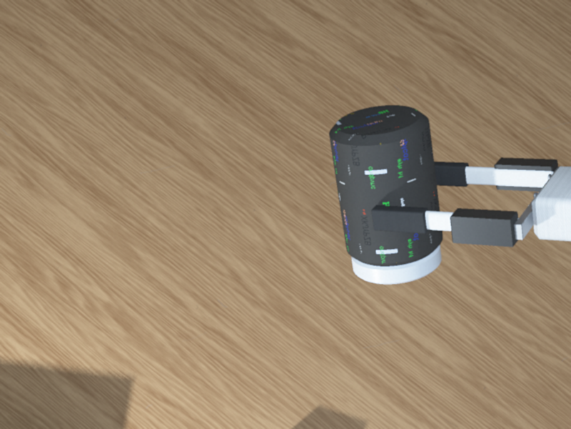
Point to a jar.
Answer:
[387, 176]

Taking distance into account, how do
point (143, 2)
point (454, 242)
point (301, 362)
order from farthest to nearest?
1. point (143, 2)
2. point (301, 362)
3. point (454, 242)

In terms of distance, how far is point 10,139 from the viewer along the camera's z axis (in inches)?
53.06

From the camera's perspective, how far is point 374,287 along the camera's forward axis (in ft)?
4.27

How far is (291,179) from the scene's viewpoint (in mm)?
1332

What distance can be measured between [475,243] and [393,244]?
79 mm

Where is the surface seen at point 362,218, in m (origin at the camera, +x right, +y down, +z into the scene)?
(0.058, 0.003, 0.999)

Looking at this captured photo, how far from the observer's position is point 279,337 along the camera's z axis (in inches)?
50.76

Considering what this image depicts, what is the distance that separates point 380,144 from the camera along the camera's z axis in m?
0.97

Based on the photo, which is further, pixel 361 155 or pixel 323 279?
pixel 323 279

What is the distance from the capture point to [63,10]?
4.544 feet

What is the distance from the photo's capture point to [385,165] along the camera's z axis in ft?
3.20

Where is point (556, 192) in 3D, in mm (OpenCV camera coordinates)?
(191, -15, 936)

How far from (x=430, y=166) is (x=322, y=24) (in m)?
0.42

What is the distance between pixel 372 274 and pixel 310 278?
0.947 ft

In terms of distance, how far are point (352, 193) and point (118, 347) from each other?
391 millimetres

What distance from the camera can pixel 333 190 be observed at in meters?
1.33

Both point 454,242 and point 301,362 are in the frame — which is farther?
point 301,362
